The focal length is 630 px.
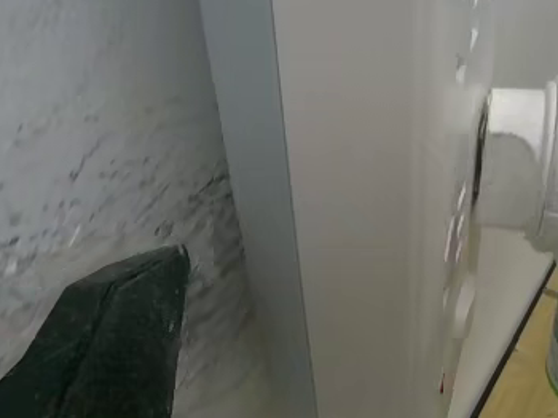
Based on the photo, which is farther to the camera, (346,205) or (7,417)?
(346,205)

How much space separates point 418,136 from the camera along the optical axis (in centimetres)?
8.5

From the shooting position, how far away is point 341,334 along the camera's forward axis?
0.107m

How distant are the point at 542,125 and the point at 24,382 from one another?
84mm

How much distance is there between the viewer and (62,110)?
88 mm

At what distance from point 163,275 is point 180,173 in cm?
2.2

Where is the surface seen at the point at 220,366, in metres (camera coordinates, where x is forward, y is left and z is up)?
(0.117, 0.010, -0.029)

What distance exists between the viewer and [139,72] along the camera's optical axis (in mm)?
93

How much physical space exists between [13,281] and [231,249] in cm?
3.6

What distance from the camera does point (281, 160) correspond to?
8.8 centimetres

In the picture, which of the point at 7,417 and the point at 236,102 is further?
the point at 236,102

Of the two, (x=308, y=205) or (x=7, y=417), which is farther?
(x=308, y=205)

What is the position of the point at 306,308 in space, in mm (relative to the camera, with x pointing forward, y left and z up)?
(103, -5, -16)

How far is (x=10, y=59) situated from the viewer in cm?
8.1

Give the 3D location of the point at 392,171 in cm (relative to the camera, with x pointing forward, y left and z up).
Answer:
(8.8, -1.6, 0.5)

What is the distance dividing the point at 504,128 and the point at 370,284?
1.34 inches

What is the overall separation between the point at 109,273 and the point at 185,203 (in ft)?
0.079

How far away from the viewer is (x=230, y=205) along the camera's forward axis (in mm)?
108

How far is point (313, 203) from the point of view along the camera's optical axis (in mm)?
91

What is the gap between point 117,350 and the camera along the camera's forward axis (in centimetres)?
7.5
